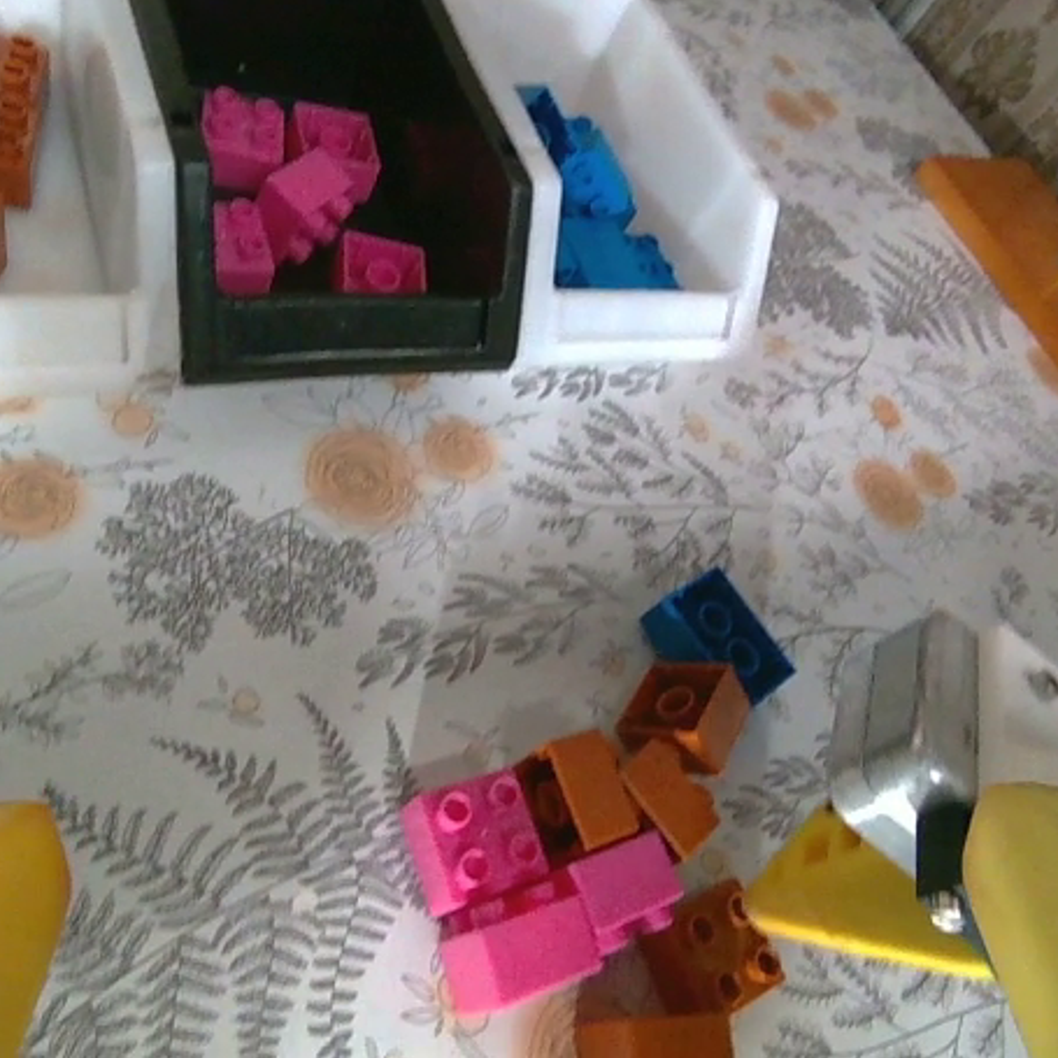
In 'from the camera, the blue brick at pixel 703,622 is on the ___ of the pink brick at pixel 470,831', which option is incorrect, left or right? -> left
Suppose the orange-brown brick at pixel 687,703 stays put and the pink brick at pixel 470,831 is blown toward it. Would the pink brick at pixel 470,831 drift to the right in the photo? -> yes
